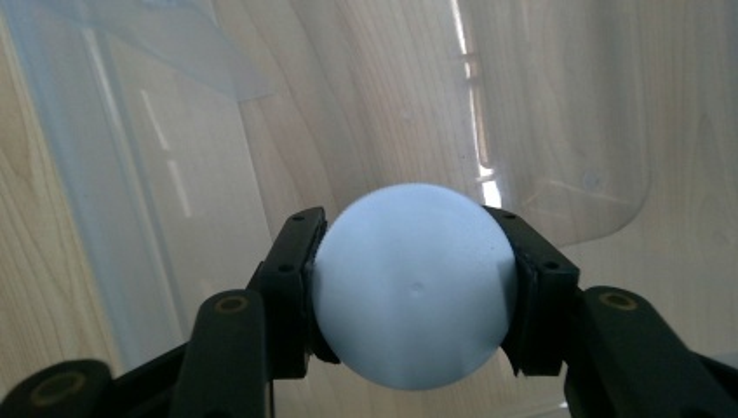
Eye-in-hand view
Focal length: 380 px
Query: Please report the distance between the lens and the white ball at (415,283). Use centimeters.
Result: 7.7
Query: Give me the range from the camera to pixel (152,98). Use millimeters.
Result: 152
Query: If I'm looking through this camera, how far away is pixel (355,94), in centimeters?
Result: 15.8
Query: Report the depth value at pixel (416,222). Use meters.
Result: 0.079
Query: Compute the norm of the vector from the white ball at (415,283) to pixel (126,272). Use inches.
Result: 5.6
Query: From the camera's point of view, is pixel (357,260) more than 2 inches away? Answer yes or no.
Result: Yes
